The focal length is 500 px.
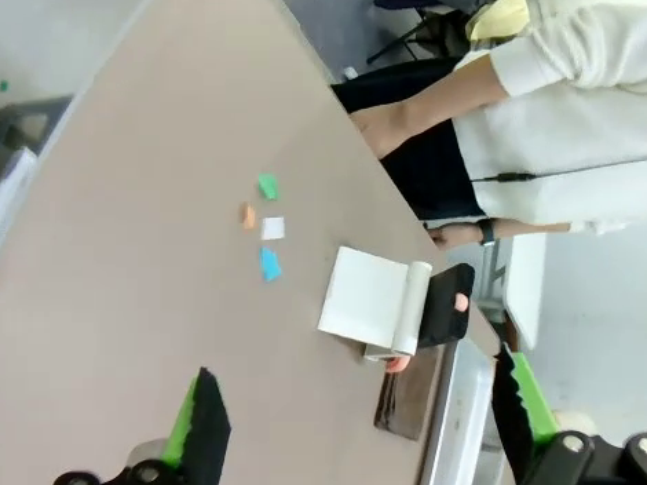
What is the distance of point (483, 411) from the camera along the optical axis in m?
1.109

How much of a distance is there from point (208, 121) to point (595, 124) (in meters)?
0.590

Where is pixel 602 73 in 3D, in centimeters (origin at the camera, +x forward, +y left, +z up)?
(63.3, -41.3, 25.4)

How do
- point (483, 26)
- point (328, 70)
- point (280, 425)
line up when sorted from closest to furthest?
point (280, 425)
point (328, 70)
point (483, 26)

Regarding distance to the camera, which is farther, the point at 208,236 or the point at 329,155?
the point at 329,155

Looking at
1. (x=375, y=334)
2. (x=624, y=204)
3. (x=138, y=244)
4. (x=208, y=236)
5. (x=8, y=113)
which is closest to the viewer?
(x=138, y=244)

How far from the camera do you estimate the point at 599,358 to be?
12.626 ft

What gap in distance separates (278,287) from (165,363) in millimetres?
148

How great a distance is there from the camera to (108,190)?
320mm

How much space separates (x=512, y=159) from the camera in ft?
2.502

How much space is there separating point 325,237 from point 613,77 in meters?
0.500

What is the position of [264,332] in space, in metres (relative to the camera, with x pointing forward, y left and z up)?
(0.467, 0.056, -0.086)

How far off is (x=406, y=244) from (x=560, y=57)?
14.42 inches

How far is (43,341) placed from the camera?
280 millimetres

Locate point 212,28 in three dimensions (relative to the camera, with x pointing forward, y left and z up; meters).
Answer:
(0.391, 0.096, 0.182)

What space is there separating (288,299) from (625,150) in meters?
0.577

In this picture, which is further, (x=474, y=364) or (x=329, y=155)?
(x=474, y=364)

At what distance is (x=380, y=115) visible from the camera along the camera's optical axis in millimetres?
786

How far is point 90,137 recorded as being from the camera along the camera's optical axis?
305mm

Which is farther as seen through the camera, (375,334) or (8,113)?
(8,113)

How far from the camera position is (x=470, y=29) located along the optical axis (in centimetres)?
236.6

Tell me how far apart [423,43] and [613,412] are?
3301 mm

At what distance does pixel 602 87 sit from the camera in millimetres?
668
